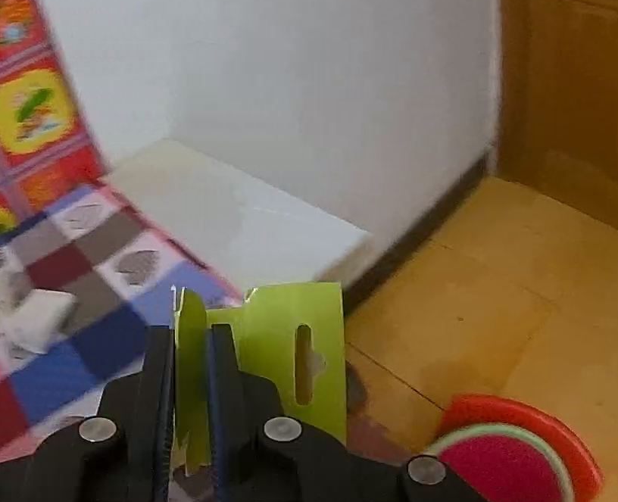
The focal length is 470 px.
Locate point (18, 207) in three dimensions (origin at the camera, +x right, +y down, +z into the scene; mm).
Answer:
(-409, -60, 568)

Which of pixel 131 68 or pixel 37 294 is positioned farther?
pixel 131 68

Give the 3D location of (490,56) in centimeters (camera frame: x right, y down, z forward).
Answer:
(67.6, -65.3, 146.3)

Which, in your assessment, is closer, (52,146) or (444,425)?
(52,146)

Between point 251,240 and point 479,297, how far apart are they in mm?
1059

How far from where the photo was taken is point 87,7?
1.708 feet

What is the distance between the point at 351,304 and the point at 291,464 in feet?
4.263

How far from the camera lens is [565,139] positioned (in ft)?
4.764

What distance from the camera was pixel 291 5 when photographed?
77.5 cm

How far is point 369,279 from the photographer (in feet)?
4.534

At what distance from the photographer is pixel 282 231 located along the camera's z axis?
492 mm

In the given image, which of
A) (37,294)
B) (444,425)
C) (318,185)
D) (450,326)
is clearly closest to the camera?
(37,294)

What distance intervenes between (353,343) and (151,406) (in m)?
1.244

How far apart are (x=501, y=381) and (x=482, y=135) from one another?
90.7cm

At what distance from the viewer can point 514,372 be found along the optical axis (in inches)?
45.21

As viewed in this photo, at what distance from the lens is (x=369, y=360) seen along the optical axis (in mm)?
1249

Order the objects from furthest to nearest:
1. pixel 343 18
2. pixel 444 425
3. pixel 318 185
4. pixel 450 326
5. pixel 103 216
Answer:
1. pixel 450 326
2. pixel 318 185
3. pixel 343 18
4. pixel 444 425
5. pixel 103 216

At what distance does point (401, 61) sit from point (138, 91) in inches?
28.00

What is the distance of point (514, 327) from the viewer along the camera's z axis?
125.6 cm

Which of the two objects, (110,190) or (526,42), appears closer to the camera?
(110,190)

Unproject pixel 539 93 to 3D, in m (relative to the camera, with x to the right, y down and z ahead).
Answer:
(0.840, -0.515, 1.431)

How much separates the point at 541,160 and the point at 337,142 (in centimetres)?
99.6

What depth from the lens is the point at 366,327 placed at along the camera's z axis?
4.373ft
